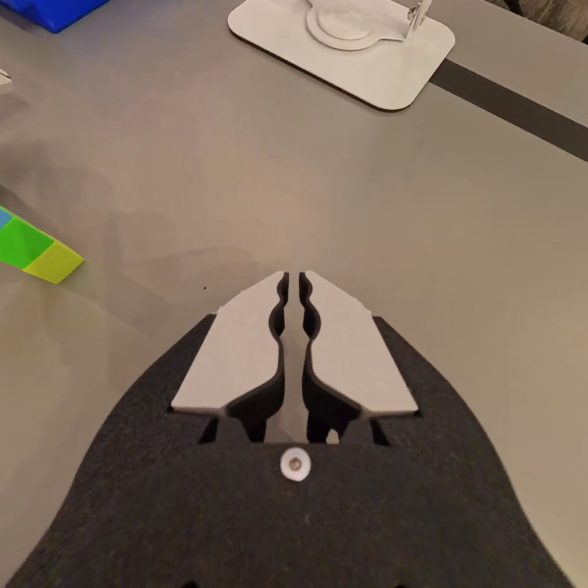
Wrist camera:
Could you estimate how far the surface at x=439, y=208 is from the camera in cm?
21.8
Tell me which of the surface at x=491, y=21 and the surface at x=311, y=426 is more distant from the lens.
surface at x=491, y=21
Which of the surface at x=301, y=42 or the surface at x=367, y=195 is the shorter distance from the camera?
surface at x=367, y=195
